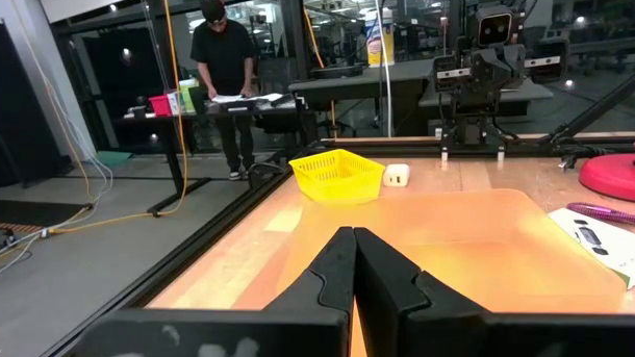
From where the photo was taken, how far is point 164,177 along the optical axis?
3562mm

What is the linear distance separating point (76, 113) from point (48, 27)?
3.176 feet

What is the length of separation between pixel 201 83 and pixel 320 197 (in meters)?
2.409

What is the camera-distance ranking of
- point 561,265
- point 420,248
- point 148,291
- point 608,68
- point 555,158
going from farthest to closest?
point 608,68 > point 555,158 > point 420,248 > point 148,291 > point 561,265

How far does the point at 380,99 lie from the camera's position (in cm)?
108.0

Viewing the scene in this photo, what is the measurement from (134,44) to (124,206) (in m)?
2.016

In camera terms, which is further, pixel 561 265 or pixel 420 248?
pixel 420 248

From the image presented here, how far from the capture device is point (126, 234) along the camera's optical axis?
243.9 centimetres

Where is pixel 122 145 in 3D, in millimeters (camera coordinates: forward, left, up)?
(4312, 2490, 424)

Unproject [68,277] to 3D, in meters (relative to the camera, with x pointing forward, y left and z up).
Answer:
(2.000, 1.490, -0.592)

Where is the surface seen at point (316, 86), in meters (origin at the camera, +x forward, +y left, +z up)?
(1.125, 0.001, 0.304)

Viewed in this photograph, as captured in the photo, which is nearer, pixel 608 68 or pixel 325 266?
pixel 325 266

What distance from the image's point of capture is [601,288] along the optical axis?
251 mm

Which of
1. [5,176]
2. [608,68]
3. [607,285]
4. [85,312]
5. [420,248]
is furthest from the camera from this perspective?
[5,176]

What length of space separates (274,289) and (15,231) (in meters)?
3.360

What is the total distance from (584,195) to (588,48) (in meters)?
3.524

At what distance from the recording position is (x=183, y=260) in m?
0.434

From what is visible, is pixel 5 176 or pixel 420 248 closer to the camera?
pixel 420 248

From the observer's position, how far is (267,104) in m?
2.194

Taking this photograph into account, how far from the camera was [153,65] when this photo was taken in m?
3.863

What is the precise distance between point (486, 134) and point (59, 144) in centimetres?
485.0

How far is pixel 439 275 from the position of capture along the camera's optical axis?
361mm

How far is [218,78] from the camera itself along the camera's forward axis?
2458mm
